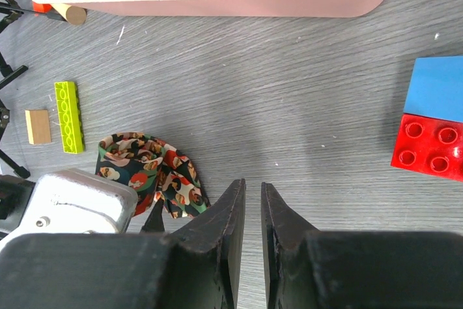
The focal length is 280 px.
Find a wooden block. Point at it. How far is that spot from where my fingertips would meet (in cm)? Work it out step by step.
Where the fingertips would meet: pixel (251, 189), depth ~ 14.9 cm
Wooden block: pixel (37, 120), depth ~ 41.4 cm
Ahead = object depth - fingertip depth = 41.4 - 14.9 = 26.5 cm
Right of the fingertips ~ -32.3 cm
Down from the fingertips ~ -7.2 cm
Distance = sqrt(ahead**2 + right**2 + down**2) = sqrt(26.5**2 + (-32.3)**2 + (-7.2)**2) = 42.4 cm
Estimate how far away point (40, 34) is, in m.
0.399
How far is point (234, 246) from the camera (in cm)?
9.9
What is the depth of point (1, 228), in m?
0.122
